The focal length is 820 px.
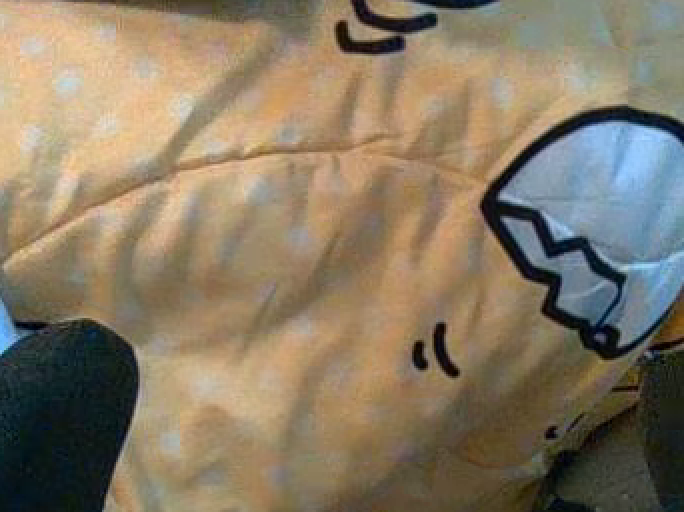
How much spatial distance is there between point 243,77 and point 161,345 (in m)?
0.12

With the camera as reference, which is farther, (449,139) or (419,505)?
(419,505)

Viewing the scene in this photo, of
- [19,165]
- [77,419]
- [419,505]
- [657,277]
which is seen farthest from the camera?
[419,505]

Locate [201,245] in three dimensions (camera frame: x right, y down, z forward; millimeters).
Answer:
(-55, -4, 323)

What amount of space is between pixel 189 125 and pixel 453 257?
119 millimetres

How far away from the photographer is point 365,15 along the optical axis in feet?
1.12

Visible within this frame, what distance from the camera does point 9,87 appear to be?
1.047 ft

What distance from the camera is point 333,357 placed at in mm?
348

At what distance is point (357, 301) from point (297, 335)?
2.9cm

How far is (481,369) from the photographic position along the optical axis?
0.36 meters

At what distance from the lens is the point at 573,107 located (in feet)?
1.13

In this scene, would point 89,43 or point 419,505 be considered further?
point 419,505

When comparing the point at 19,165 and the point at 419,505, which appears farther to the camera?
the point at 419,505

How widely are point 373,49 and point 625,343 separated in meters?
0.18

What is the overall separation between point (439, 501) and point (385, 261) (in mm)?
231

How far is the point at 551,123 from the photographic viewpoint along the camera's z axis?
34.3cm

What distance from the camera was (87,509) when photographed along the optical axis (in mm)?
84

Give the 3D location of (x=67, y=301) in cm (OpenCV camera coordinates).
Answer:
(-11.0, 1.8, 32.5)

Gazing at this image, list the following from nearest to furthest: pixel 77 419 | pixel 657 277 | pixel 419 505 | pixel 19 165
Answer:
pixel 77 419 → pixel 19 165 → pixel 657 277 → pixel 419 505

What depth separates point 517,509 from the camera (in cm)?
59.7

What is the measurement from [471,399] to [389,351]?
48mm

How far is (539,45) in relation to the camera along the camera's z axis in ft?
1.14

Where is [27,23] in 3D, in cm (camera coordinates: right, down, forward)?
(-12.7, -9.3, 33.2)
